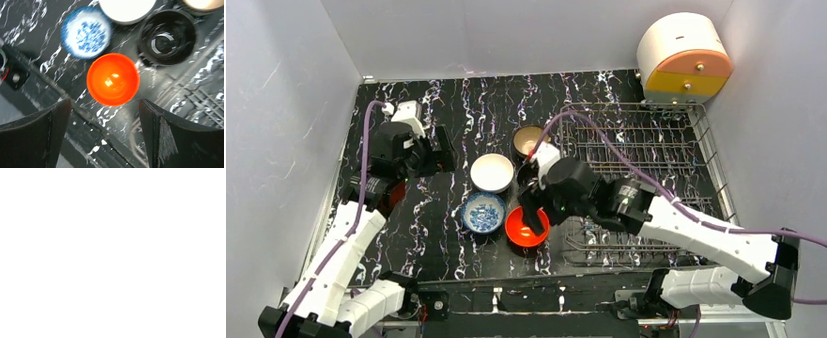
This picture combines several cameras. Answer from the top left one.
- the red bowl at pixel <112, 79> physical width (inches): 4
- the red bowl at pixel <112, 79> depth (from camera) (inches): 13
